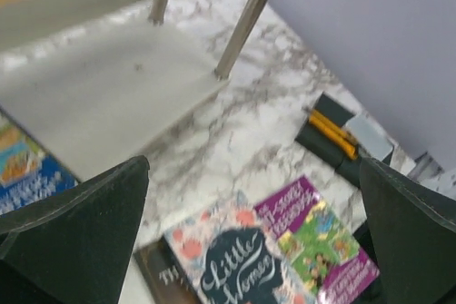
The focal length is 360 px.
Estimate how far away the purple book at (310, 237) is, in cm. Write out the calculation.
Physical size ~ 19.8 cm
Edges: (280, 190), (352, 302)
Size in pixels = sqrt((352 - 280)**2 + (302 - 190)**2) = 133 px
Distance from the camera = focal length * physical size / size in pixels = 360 * 19.8 / 133 = 53.6 cm
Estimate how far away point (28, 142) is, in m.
0.389
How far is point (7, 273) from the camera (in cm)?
6.9
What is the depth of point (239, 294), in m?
0.459
